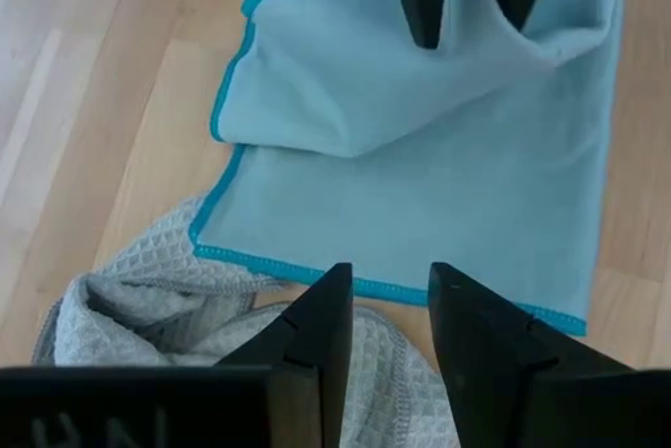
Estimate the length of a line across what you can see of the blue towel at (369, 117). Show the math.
Real span ≈ 20.2 cm
Edges: (218, 94), (606, 155)
Apparent span = √((606 − 218)² + (155 − 94)²) = 393 px
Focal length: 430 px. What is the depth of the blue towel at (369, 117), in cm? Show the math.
Distance from the camera = focal length × real span / apparent span = 430 × 20.2 / 393 = 22.1 cm
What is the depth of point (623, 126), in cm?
20.0
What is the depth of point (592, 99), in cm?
20.4
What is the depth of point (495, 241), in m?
0.202
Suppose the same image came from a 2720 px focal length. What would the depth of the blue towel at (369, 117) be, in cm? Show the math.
Distance from the camera = focal length × real span / apparent span = 2720 × 20.2 / 393 = 139.8 cm
